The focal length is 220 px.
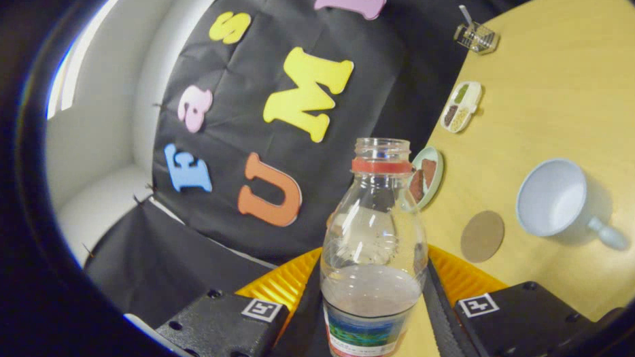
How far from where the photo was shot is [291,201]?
35.43 inches

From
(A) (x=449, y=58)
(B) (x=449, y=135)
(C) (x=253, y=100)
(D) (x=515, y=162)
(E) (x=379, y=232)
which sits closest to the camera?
(E) (x=379, y=232)

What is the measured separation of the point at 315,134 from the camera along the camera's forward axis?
809mm

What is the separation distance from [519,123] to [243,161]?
3.069 feet

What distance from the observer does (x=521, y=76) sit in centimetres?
24.0

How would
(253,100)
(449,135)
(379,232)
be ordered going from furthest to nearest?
(253,100)
(449,135)
(379,232)

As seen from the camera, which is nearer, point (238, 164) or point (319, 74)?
point (319, 74)

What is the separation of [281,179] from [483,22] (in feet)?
3.88

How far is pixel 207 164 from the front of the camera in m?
0.95

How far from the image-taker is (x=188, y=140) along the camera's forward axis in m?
0.94

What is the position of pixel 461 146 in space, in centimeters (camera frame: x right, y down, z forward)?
(34.6, -8.5, 44.4)

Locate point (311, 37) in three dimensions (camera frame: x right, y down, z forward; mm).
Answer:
(-61, -630, 695)

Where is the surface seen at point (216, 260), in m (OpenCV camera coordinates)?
(-0.532, 0.474, 0.937)

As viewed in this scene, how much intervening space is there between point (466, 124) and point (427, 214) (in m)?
0.28

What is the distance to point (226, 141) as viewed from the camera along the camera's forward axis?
89.8 centimetres

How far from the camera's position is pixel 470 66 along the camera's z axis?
500mm

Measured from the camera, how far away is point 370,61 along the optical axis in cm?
67.8

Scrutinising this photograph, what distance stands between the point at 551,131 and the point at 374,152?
0.30m

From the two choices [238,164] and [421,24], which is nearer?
[421,24]

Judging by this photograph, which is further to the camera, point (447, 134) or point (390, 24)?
point (390, 24)

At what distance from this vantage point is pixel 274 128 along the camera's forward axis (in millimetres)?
842

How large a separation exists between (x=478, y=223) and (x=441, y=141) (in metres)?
0.37

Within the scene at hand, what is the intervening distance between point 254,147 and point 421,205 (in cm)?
68.0
